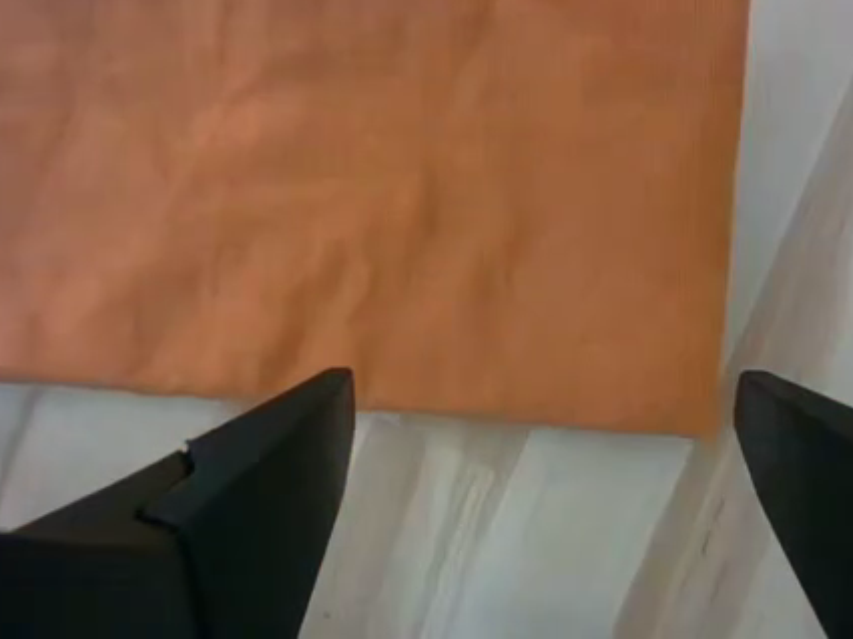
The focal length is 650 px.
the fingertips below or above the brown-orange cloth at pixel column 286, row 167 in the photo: below
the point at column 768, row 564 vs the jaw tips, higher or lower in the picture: lower
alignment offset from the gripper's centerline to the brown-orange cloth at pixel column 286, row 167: 7 centimeters to the left / 2 centimeters up
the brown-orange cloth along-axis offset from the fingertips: 9 centimeters
